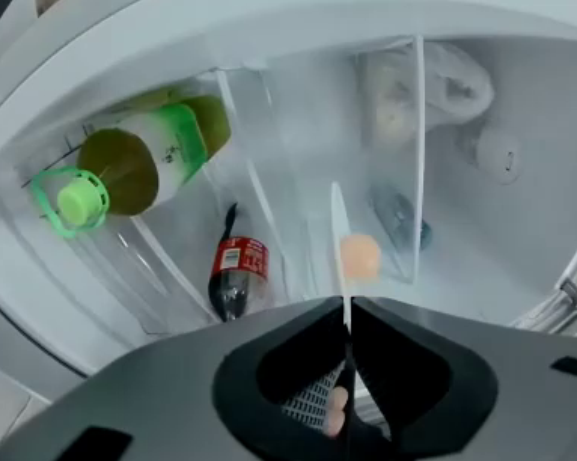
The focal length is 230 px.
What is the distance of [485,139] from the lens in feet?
0.941

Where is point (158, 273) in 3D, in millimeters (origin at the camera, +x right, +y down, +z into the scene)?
(-196, 68, 345)

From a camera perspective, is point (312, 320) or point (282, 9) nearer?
point (282, 9)

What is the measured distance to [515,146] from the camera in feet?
0.753

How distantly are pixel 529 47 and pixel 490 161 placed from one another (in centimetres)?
21.6

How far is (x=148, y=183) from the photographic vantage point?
19.6cm

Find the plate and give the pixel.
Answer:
(339, 237)

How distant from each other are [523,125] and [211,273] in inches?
22.56

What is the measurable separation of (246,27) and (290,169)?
0.474 meters

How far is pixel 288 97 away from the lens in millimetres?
431

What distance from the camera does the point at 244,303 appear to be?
394mm

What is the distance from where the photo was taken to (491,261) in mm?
340

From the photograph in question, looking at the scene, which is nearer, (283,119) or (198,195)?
(283,119)

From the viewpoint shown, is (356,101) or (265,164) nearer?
(356,101)

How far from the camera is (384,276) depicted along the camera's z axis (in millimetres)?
426

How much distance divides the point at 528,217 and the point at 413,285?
0.806ft

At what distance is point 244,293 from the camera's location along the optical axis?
1.297 ft

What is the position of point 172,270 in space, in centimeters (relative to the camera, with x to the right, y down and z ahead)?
(-17.4, 6.3, 34.7)
